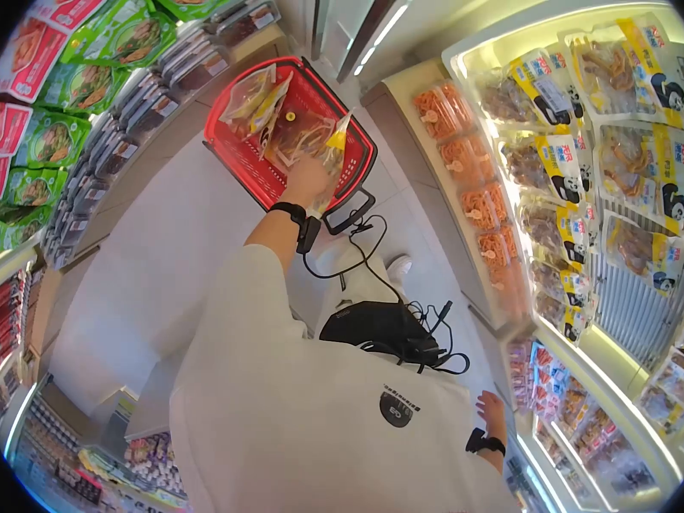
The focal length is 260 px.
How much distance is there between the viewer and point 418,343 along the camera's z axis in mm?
388

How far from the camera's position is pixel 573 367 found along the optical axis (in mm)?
776

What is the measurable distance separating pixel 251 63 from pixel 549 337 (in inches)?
66.16

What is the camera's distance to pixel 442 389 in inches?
11.12

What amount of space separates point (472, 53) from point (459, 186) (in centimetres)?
45.3

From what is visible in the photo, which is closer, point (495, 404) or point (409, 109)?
point (495, 404)

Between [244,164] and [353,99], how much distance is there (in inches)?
24.71

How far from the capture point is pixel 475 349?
170.2cm

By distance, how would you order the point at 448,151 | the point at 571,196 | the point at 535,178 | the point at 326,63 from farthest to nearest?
the point at 326,63 → the point at 448,151 → the point at 535,178 → the point at 571,196

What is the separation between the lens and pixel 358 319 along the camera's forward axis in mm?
432

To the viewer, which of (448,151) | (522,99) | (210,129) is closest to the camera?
(522,99)

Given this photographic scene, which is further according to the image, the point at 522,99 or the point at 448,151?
the point at 448,151

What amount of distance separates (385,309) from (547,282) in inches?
29.19

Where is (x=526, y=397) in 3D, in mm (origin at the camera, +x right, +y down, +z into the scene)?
(1414, 1110, 1453)

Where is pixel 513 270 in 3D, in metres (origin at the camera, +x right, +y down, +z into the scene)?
(0.688, 0.060, 0.897)

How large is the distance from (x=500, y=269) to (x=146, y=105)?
4.449 ft

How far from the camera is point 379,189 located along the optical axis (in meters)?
1.197

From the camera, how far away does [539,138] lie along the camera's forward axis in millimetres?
471

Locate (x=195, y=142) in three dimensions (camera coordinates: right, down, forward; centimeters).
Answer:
(-75.9, -57.8, 111.3)

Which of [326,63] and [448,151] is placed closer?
[448,151]

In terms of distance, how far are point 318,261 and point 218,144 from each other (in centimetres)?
48.9

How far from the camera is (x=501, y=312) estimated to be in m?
1.081

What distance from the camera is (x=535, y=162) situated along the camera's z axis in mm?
532
